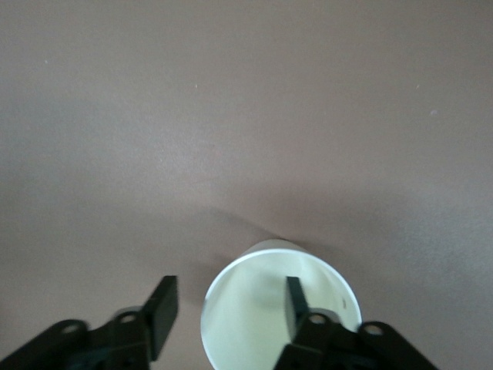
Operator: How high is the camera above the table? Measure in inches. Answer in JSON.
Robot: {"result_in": 8.9}
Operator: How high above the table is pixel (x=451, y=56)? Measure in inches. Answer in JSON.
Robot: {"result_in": 0.0}
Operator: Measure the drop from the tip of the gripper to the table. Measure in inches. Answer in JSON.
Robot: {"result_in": 2.5}
